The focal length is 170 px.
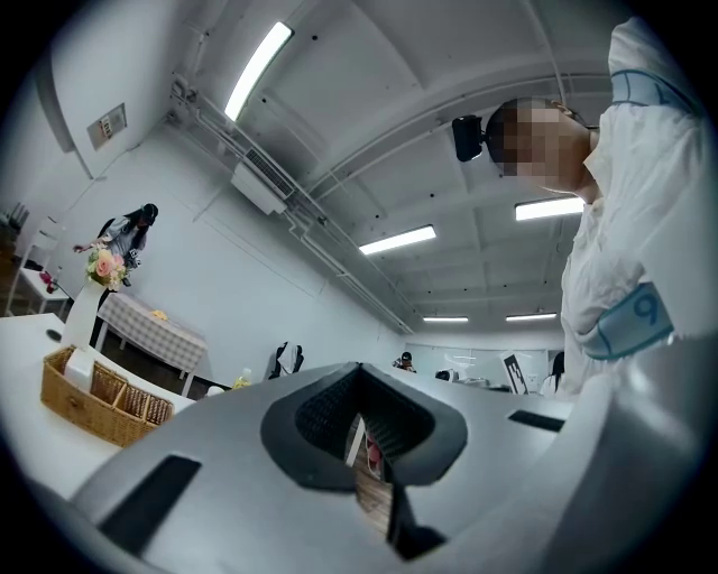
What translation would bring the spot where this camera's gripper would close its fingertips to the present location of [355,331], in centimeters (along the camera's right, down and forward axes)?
(-11.3, 118.3, 404.0)

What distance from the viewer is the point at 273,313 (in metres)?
2.697

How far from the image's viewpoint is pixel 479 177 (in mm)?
1831

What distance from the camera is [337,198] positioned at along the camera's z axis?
2831mm

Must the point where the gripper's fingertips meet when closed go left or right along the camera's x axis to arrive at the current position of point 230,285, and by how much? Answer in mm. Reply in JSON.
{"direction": "left", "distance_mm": 1961}

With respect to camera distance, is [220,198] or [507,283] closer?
[220,198]

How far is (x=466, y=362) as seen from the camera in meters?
4.103

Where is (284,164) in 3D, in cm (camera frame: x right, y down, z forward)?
(-119.5, -189.1, 225.7)

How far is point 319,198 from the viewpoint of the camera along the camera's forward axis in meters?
2.700

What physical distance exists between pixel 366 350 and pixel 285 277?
112.49 inches

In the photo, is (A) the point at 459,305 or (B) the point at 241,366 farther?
(A) the point at 459,305

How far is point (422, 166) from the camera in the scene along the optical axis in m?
1.973

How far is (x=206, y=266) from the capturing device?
1.961 m

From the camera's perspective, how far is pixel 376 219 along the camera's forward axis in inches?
120.18

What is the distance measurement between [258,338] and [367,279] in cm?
275.8

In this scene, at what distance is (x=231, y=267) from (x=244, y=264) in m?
0.205

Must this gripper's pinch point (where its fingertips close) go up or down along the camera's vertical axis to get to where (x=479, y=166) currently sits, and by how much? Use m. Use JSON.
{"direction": "up", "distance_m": 1.590}

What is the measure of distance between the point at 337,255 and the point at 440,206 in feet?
7.128

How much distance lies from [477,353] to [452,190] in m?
4.370

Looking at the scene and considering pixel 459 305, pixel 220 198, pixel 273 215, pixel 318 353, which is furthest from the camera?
pixel 459 305

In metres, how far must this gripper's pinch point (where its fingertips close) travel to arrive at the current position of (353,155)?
2.390

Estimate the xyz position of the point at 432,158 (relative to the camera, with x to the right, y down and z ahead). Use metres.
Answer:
(0.960, -1.626, 1.830)

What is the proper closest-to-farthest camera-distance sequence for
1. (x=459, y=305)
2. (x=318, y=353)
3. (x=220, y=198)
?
(x=220, y=198) → (x=318, y=353) → (x=459, y=305)

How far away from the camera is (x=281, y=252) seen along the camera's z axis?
9.558ft

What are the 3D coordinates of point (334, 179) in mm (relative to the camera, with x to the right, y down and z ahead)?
(-389, -1639, 2454)

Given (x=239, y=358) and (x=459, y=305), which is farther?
(x=459, y=305)

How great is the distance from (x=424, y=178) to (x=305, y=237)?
2047 millimetres
